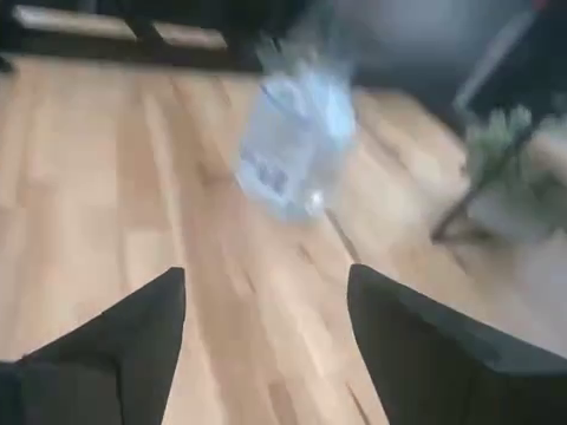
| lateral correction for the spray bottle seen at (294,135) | right |
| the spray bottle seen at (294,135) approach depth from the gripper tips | 11 inches |
